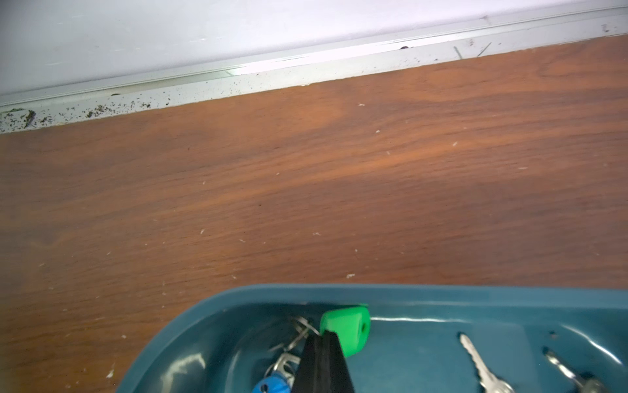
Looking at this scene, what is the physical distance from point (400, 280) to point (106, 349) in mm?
179

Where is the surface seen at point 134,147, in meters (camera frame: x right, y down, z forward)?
(-0.133, -0.045, 0.163)

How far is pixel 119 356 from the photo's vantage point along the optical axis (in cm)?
12.9

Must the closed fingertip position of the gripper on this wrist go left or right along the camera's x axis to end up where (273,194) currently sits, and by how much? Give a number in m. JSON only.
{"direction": "left", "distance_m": 0.028}

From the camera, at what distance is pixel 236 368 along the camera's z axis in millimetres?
119

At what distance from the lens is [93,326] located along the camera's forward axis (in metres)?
0.133

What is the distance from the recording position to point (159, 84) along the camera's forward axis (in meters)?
0.176

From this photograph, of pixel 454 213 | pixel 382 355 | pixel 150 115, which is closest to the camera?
pixel 382 355

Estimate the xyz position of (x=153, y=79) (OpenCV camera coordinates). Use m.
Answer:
(-0.130, -0.100, 0.178)

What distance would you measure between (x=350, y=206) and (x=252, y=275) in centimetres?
7.5

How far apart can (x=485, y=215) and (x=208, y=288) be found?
181mm

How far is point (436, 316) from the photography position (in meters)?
0.125

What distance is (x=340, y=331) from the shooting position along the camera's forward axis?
4.33 inches

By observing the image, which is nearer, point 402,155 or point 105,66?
point 402,155

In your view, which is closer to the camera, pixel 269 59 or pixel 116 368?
pixel 116 368

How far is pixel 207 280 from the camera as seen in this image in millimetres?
138

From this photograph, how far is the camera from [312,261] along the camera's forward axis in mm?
139

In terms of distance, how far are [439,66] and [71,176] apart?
0.937 feet

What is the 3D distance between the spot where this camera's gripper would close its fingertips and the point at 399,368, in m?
0.060

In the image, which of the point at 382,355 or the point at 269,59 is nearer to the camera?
the point at 382,355

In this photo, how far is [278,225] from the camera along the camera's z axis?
0.145 m

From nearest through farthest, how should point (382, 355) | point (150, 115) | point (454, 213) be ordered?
1. point (382, 355)
2. point (454, 213)
3. point (150, 115)

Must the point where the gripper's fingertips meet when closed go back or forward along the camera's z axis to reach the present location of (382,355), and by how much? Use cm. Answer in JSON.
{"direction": "forward", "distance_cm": 2.6}

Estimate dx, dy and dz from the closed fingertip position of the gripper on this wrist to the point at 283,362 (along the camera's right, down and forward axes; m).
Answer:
(-0.017, 0.024, 0.022)

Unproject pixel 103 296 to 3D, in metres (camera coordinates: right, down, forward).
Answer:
(-0.132, 0.049, 0.138)

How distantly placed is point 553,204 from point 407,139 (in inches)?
3.93

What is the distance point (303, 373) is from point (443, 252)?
111 mm
